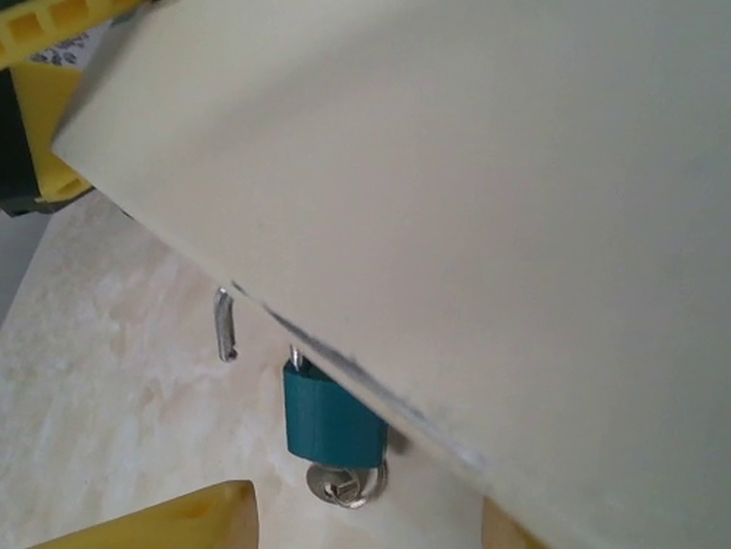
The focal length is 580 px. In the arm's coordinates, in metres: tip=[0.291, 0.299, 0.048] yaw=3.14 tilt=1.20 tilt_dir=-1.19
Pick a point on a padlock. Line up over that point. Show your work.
Padlock: at (332, 424)
Spot straight below the gripper: (503, 541)
Offset right in the image ≈ -0.024 m
Offset up in the image ≈ 0.024 m
Image right, in the arm's axes = (cos(yaw), sin(yaw)) = (cos(3.14), sin(3.14)) = (-1.000, 0.002)
Image up, in the arm's axes = (-sin(yaw), cos(yaw)) = (-0.002, -1.000)
Move = offset right * image right + offset up * image up = -0.024 * (-1.000, 0.002) + 0.024 * (-0.002, -1.000) = (0.024, -0.024) m
Target = tip + move = (0.291, 0.299) + (0.024, -0.024) = (0.315, 0.275) m
Length of the move = sqrt(0.024^2 + (-0.024)^2) = 0.034 m
Already lined up (within 0.02 m)? 0.034 >= 0.02, so no
